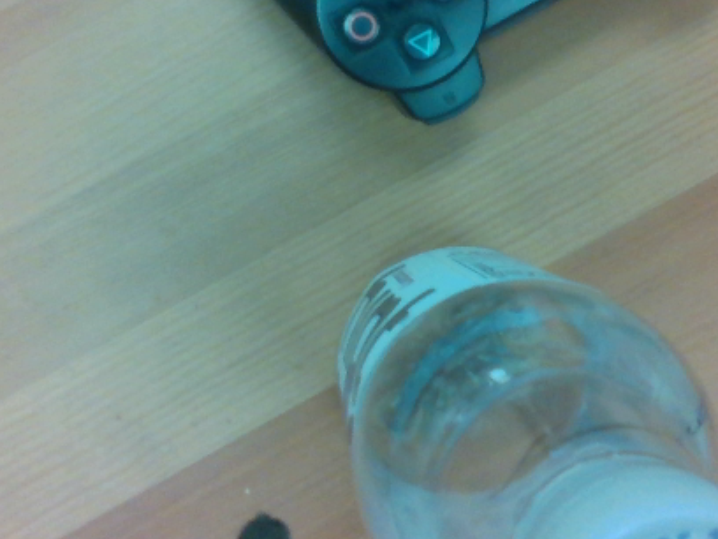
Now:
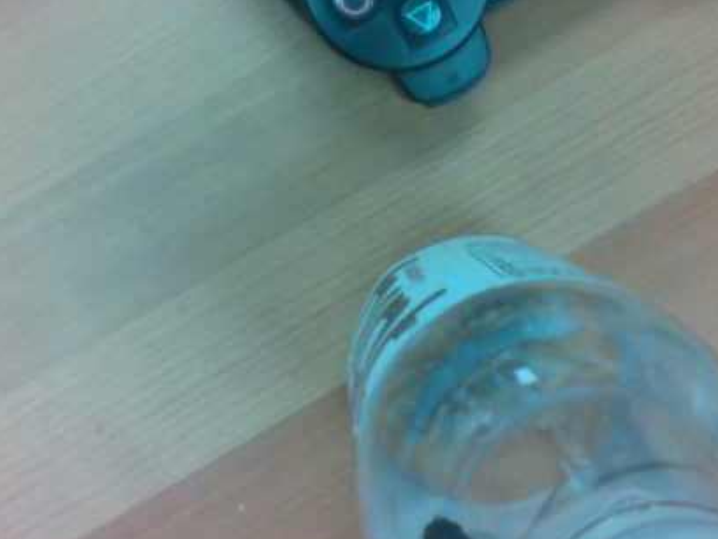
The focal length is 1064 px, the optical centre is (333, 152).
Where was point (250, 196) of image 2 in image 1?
[263, 203]
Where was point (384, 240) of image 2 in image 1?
[385, 246]
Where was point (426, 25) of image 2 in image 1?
[426, 51]
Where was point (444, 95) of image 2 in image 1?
[442, 114]
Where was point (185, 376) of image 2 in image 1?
[199, 368]
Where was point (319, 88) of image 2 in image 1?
[328, 106]
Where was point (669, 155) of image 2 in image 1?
[648, 174]
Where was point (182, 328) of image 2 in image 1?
[197, 324]
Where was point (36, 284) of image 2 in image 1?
[64, 280]
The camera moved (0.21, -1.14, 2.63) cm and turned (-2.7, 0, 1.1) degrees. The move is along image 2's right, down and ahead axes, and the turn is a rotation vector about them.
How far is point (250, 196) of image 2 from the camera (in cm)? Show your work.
Match in image 1: (263, 203)
Lens distortion: small
Corrected for the turn = (263, 203) rotated by (2.7, 0, -1.1) degrees = (264, 154)
Disparity in y = 154 - 196 = -42 px
Pixels from centre = 154 - 152 = 2 px
Depth = (focal length * move down - pixels from centre * move ahead) / disparity = (1064 * (-1.14) - 2 * 2.63) / (-42) = (-1212.96 - 5.26) / (-42) = -1218.22 / (-42) = 29.0 cm
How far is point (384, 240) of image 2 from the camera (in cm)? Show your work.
Match in image 1: (385, 246)
Lens distortion: small
Corrected for the turn = (385, 246) rotated by (2.7, 0, -1.1) degrees = (386, 195)
Disparity in y = 195 - 240 = -45 px
Pixels from centre = 195 - 152 = 43 px
Depth = (focal length * move down - pixels from centre * move ahead) / disparity = (1064 * (-1.14) - 43 * 2.63) / (-45) = (-1212.96 - 113.09) / (-45) = -1326.05 / (-45) = 29.5 cm
